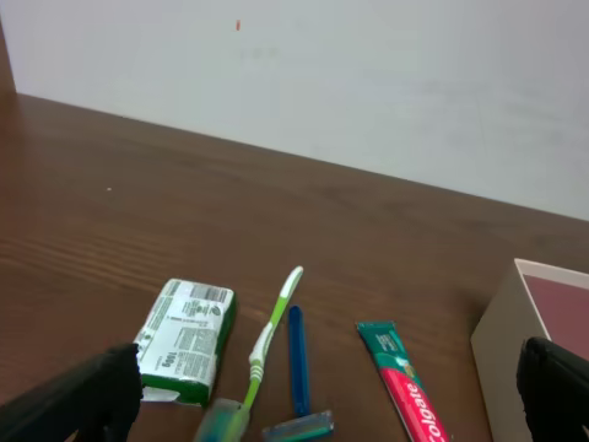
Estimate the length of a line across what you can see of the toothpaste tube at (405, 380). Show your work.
Actual size ≈ 2.3 cm
Endpoints: (388, 390), (416, 375)
Size in the image = √((416 − 388)² + (390 − 375)²) = 32 px
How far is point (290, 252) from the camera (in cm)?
41.3
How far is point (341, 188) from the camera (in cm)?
56.2
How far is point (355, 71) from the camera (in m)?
0.55
